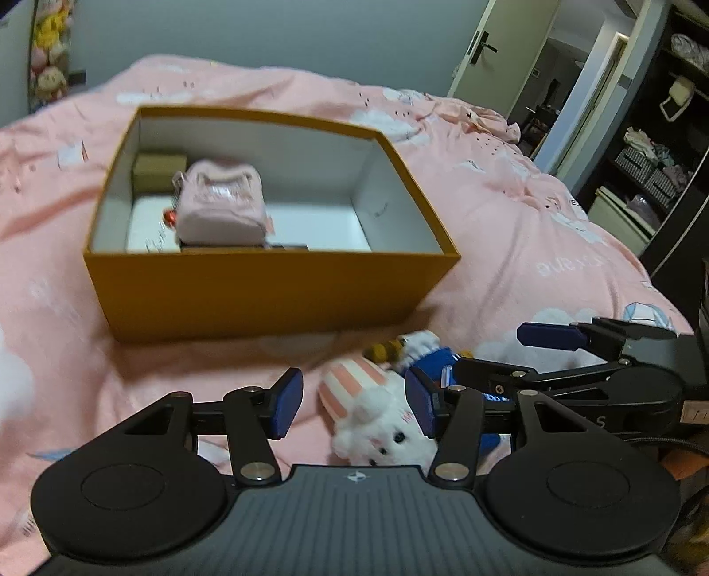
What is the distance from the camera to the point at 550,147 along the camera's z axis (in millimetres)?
2876

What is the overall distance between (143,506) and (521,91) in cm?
289.9

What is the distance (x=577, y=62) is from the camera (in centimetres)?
291.9

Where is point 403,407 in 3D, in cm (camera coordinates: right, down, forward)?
(3.1, 7.3, 20.8)

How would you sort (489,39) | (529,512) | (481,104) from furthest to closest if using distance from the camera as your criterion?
(481,104) → (489,39) → (529,512)

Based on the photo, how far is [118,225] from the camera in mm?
226

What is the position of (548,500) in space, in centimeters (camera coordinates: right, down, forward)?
(3.5, 3.7, 4.4)

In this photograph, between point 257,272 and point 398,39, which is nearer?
point 257,272

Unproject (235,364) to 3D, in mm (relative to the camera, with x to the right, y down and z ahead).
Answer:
(-100, 56, 257)

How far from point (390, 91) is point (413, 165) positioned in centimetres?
67.2

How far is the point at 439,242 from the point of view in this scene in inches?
12.08

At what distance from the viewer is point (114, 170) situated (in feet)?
0.639

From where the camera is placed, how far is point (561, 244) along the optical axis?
12.45 inches

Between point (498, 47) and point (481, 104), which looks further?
point (481, 104)

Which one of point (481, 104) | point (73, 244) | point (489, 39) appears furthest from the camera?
point (481, 104)

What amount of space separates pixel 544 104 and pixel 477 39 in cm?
328.4

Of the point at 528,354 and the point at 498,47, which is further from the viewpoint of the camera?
the point at 498,47

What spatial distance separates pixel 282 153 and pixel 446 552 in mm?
401

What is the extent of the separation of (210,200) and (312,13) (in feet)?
6.021

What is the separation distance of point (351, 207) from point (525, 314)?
0.905 ft

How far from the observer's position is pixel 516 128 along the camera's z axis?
1316mm

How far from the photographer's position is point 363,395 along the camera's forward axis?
22.0cm

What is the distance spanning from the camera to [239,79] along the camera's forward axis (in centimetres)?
56.6
